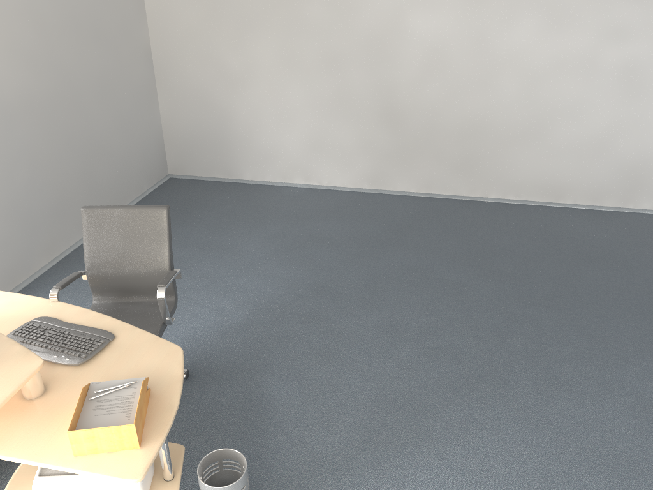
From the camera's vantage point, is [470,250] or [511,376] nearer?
[511,376]

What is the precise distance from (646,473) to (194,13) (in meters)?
5.40

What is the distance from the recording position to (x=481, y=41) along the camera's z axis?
527 cm

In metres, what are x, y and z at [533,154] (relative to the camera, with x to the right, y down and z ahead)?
(2.06, -0.90, 5.63)

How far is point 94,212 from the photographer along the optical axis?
10.3 feet

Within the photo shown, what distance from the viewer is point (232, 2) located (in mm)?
5591

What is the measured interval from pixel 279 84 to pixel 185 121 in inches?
47.0

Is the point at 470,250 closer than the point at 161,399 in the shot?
No

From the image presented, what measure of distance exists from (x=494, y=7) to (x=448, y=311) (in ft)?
9.49

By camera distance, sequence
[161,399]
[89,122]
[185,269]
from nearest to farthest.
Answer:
[161,399] → [185,269] → [89,122]

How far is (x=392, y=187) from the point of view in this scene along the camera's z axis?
610 cm

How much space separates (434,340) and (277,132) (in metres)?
3.22

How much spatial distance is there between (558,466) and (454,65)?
3.83 metres

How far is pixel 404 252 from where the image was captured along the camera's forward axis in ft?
16.1

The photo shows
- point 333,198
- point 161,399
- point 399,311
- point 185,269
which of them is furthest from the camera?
point 333,198

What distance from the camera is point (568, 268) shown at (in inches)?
183

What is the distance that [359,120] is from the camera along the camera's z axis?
5.85m

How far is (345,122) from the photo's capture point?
5.89m

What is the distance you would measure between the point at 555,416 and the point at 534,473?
46 centimetres

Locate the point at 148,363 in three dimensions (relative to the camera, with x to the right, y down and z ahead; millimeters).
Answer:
(-768, 509, 2436)

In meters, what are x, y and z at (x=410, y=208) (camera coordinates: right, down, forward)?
(0.85, -0.37, 5.76)

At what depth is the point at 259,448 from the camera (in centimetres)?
295

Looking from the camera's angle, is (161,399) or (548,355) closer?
(161,399)
